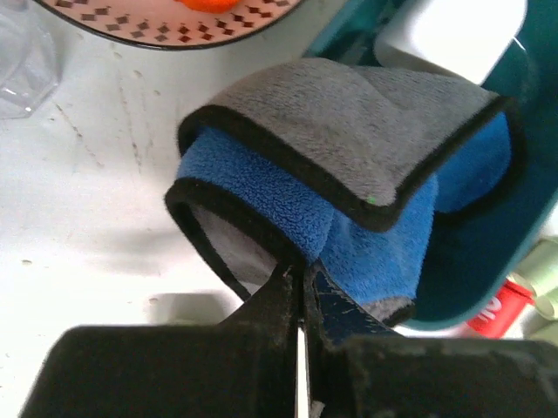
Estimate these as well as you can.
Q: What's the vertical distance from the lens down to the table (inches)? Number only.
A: 8.5
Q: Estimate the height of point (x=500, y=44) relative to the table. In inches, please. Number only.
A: 1.7
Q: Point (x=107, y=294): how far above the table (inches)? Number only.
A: 0.0
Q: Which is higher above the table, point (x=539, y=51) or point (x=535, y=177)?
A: point (x=535, y=177)
